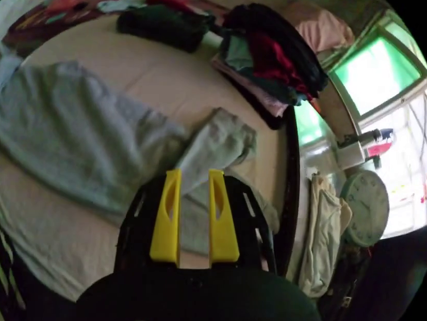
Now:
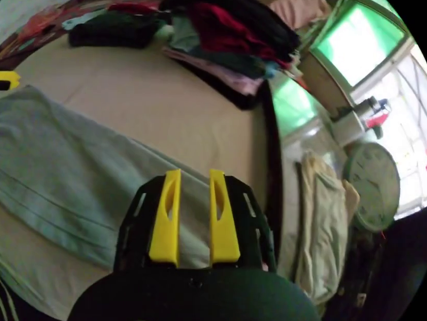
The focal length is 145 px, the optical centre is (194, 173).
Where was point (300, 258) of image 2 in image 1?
[305, 254]
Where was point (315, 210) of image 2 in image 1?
[318, 217]
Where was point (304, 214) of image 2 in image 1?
[310, 220]
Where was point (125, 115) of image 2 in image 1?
[184, 118]
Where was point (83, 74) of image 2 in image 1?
[137, 66]
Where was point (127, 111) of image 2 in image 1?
[186, 115]
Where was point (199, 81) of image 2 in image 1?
[240, 98]
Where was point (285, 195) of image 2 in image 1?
[299, 203]
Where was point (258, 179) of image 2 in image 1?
[279, 189]
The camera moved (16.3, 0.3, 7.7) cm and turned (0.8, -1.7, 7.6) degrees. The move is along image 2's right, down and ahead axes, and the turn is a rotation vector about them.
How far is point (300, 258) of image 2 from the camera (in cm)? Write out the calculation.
Match in image 1: (305, 254)
Lens distortion: too large to triangulate
Depth by eye ≈ 31.2 cm
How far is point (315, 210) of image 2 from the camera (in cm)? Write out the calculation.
Match in image 1: (318, 217)
Lens distortion: too large to triangulate
Depth by eye ≈ 36.2 cm
